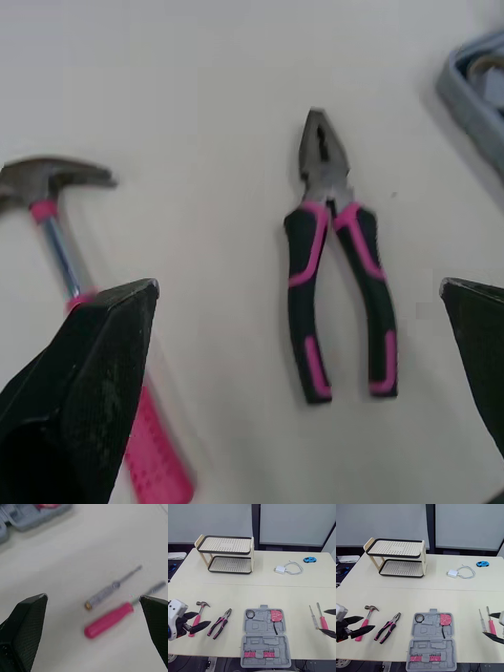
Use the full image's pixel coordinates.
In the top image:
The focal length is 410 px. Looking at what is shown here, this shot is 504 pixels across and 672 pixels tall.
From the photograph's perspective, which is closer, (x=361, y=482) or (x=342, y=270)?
(x=361, y=482)

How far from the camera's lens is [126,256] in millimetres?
213

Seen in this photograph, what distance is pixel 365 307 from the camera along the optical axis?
7.98 inches

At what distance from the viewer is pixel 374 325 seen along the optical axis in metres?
0.196

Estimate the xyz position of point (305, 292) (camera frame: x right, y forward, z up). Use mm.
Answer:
(26, 199, -20)

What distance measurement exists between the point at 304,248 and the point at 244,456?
0.330 ft

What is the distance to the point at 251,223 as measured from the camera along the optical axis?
22.3 cm

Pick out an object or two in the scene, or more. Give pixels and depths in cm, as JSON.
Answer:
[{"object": "pliers", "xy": [305, 244], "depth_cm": 20.4}]

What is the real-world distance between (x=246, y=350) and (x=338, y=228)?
78 millimetres

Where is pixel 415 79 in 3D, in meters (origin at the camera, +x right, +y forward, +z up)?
(0.103, 0.256, 0.109)

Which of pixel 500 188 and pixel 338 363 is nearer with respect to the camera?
pixel 338 363

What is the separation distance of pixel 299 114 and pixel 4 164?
6.50 inches

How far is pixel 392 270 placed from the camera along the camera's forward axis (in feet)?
0.715

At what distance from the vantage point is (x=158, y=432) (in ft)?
0.602

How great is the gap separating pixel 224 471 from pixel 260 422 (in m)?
0.026

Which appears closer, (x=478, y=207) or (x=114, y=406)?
(x=114, y=406)

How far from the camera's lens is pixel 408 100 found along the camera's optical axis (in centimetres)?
25.1

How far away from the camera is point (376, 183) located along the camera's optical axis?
23.3cm
